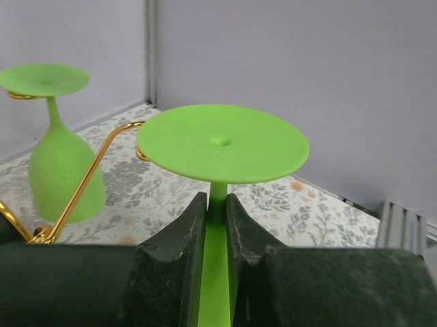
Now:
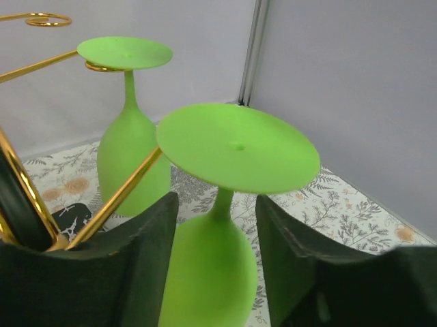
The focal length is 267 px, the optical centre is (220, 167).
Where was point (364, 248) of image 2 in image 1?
[270, 203]
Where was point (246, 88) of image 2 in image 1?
[151, 87]
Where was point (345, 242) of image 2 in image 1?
[256, 203]
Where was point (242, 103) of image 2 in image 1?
[150, 101]
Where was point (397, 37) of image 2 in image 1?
[263, 35]
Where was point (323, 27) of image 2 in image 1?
[207, 28]
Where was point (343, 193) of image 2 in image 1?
hidden
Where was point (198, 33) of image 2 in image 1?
[93, 41]
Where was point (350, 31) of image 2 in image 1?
[229, 31]
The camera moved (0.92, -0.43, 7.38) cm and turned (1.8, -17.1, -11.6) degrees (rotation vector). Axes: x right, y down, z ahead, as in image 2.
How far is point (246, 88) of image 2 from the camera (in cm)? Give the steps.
Same point in image 1: (151, 87)
Lens distortion: small
With the camera's turn undone = (151, 87) rotated by (-1.8, 17.1, 11.6) degrees = (248, 94)
Shift in y = 94 − 88 = 6 px, too small to triangulate
Depth by eye ≈ 79.2 cm
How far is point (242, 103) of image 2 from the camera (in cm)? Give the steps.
Same point in image 1: (150, 101)
Lens distortion: small
With the camera's turn undone = (150, 101) rotated by (-1.8, 17.1, 11.6) degrees = (244, 107)
Shift in y = 107 − 103 = 4 px, too small to triangulate
Depth by eye ≈ 82.2 cm
